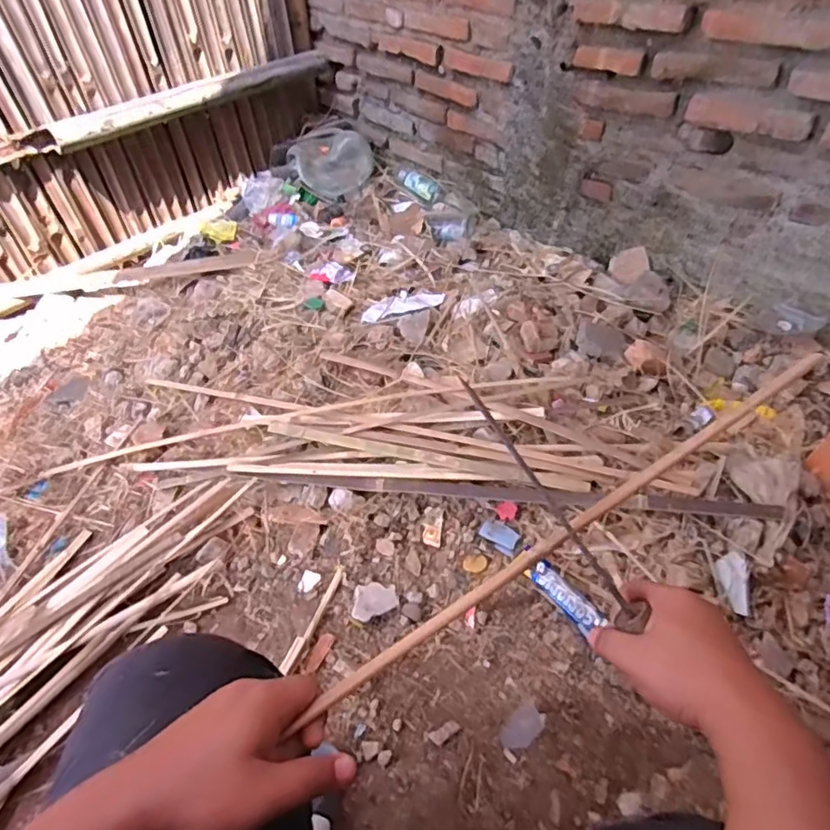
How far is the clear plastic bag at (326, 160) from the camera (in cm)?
168.2
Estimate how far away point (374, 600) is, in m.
0.896
